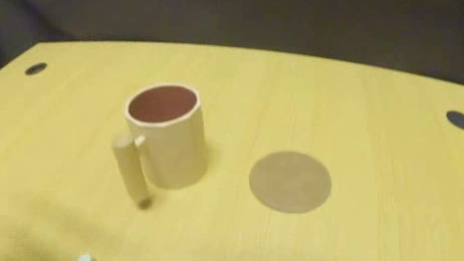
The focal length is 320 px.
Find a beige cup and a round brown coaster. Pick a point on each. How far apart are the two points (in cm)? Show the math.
Beige cup: at (162, 154), depth: about 30.3 cm
Round brown coaster: at (286, 177), depth: about 35.9 cm
Gap across the image: about 12.9 cm
Depth gap = 35.9 - 30.3 = 5.6 cm
Straight-line distance = sqrt(gap across the image^2 + depth gap^2) = sqrt(12.9^2 + 5.6^2) = 14.1 cm
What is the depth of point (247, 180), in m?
0.35
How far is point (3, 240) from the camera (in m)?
0.27
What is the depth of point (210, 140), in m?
0.40
